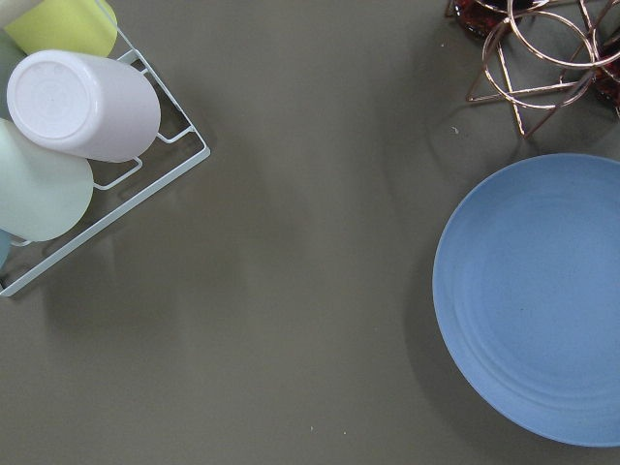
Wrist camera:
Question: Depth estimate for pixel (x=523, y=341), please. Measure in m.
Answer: 0.369

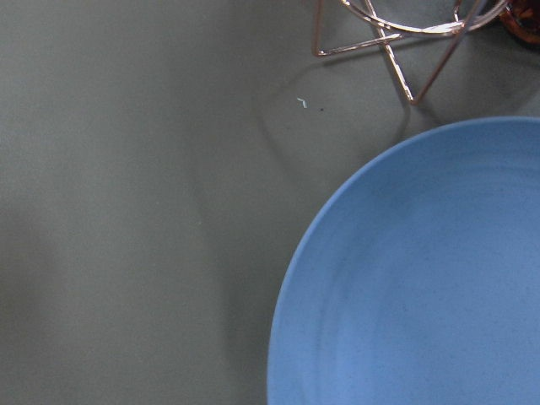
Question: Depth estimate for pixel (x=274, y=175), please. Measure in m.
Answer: 0.209

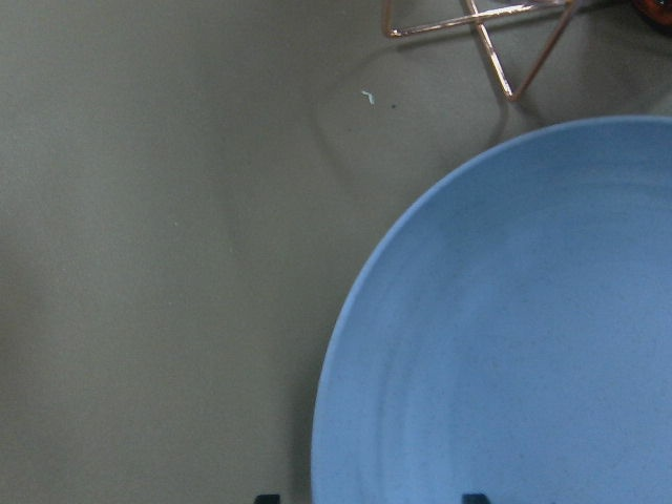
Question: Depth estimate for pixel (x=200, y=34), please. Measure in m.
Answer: 0.219

